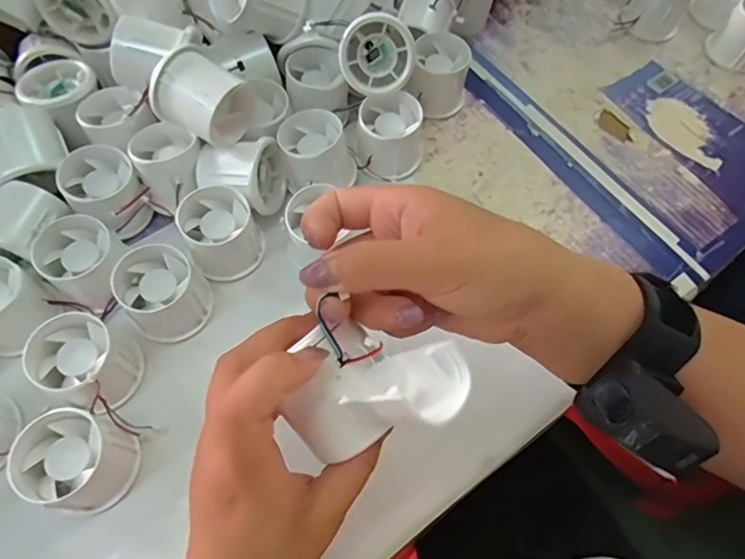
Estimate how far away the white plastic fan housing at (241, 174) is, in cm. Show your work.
Edges: (196, 176), (286, 176)
Physical size ≈ 7.0 cm
Apparent size = 286 − 196 = 90 px
Focal length ≈ 510 px
Distance from the camera = focal length × physical size / apparent size = 510 × 7.0 / 90 = 39.7 cm
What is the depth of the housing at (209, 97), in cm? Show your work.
Edges: (153, 69), (248, 130)
Physical size ≈ 8.0 cm
Apparent size = √((248 − 153)² + (130 − 69)²) = 113 px
Distance from the camera = focal length × physical size / apparent size = 510 × 8.0 / 113 = 36.1 cm
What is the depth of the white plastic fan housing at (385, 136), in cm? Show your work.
Edges: (391, 92), (390, 180)
Physical size ≈ 7.3 cm
Apparent size = √((391 − 390)² + (180 − 92)²) = 88 px
Distance from the camera = focal length × physical size / apparent size = 510 × 7.3 / 88 = 42.3 cm
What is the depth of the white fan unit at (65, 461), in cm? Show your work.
Edges: (7, 461), (141, 461)
Physical size ≈ 8.1 cm
Apparent size = 141 − 7 = 134 px
Distance from the camera = focal length × physical size / apparent size = 510 × 8.1 / 134 = 30.8 cm
